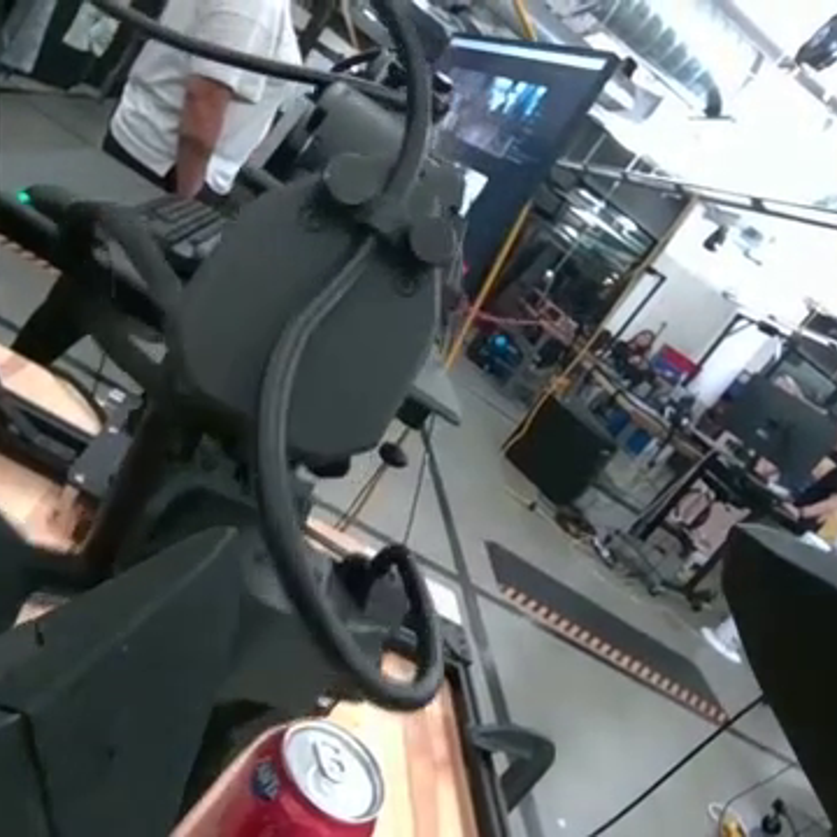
Is the end effector offset to the right relative to the red can at [310, 793]?
Options: No | Yes
Yes
Suppose the gripper extends 10 cm forward. Do the fingertips end up short of the point level with the red can at [310, 793]?
Options: No | Yes
Yes
